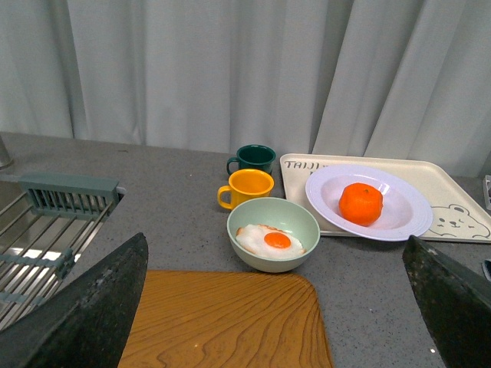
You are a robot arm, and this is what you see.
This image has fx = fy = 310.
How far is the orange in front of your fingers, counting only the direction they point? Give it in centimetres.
About 34.7 cm
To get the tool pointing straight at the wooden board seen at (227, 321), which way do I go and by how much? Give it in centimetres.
3.1 cm left / 25.0 cm down
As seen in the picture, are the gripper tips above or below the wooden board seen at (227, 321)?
Above
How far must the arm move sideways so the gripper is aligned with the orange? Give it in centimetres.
18.4 cm right
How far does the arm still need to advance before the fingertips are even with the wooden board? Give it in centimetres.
About 15.5 cm
